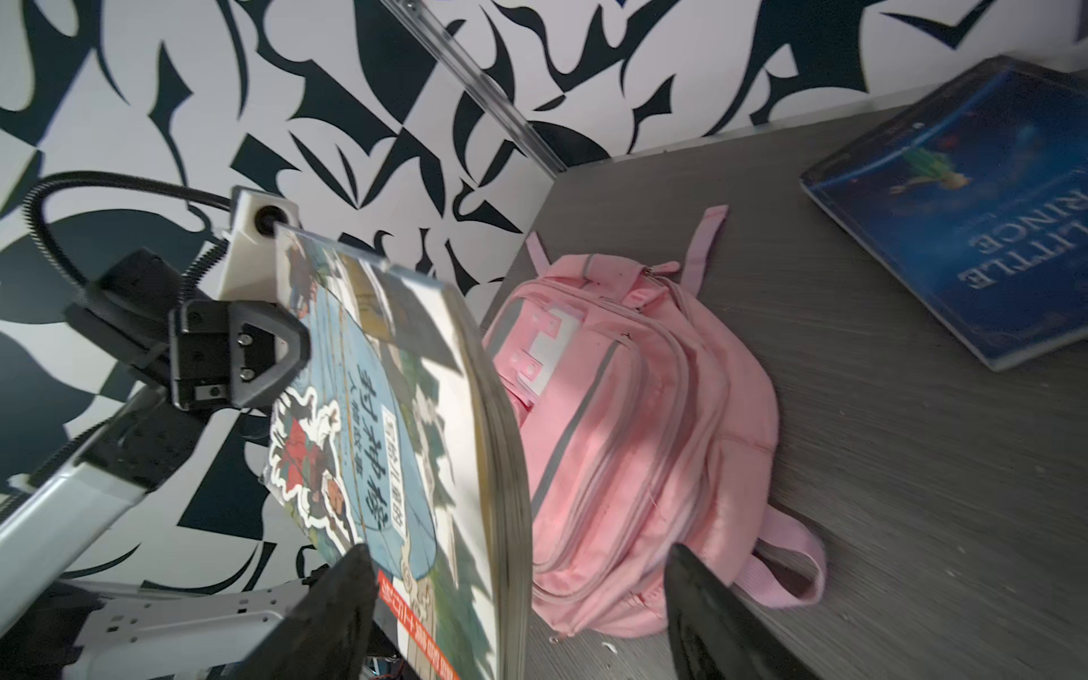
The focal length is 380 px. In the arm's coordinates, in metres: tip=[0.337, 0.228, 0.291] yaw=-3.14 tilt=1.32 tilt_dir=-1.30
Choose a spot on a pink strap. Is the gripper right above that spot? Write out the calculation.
Pink strap: at (783, 532)
Where the gripper would land: (831, 651)
Error right in the image ~ 0.004 m
Error up in the image ~ 0.061 m
Image right, in the arm's axes = (cos(yaw), sin(yaw)) = (cos(-3.14), sin(-3.14)) = (-1.000, -0.002)
Image up, in the arm's axes = (-sin(yaw), cos(yaw)) = (0.002, -1.000)
Move = error right * image right + error up * image up = 0.004 * (-1.000, -0.002) + 0.061 * (0.002, -1.000) = (-0.004, -0.061) m
Target = tip + move = (0.337, 0.228) + (-0.004, -0.061) = (0.333, 0.167) m
Distance to move = sqrt((-0.004)**2 + (-0.061)**2) = 0.061 m
Lined up (within 0.02 m)? 0.061 >= 0.02, so no
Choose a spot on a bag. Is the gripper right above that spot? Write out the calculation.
Bag: at (640, 392)
Where the gripper would land: (831, 651)
Error right in the image ~ -0.042 m
Error up in the image ~ 0.160 m
Image right, in the arm's axes = (cos(yaw), sin(yaw)) = (cos(-3.14), sin(-3.14)) = (-1.000, -0.002)
Image up, in the arm's axes = (-sin(yaw), cos(yaw)) = (0.002, -1.000)
Move = error right * image right + error up * image up = -0.042 * (-1.000, -0.002) + 0.160 * (0.002, -1.000) = (0.042, -0.160) m
Target = tip + move = (0.337, 0.228) + (0.042, -0.160) = (0.379, 0.068) m
Distance to move = sqrt(0.042**2 + (-0.160)**2) = 0.165 m
Lined up (within 0.02 m)? 0.165 >= 0.02, so no
